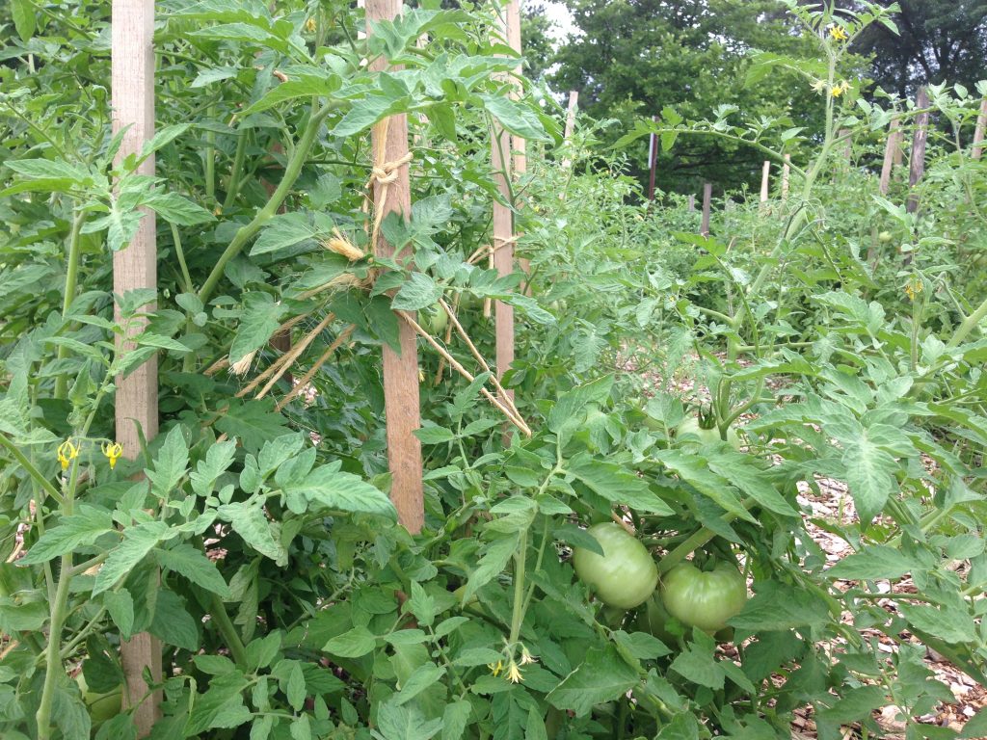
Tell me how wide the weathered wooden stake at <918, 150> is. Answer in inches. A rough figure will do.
The weathered wooden stake at <918, 150> has a width of 2 in.
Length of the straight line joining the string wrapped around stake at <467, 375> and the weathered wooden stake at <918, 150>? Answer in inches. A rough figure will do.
Measured in 3D, the distance from the string wrapped around stake at <467, 375> to the weathered wooden stake at <918, 150> is 126 in.
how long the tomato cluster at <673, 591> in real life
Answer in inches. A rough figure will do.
The object referred to as the tomato cluster at <673, 591> is roughly 7 in long.
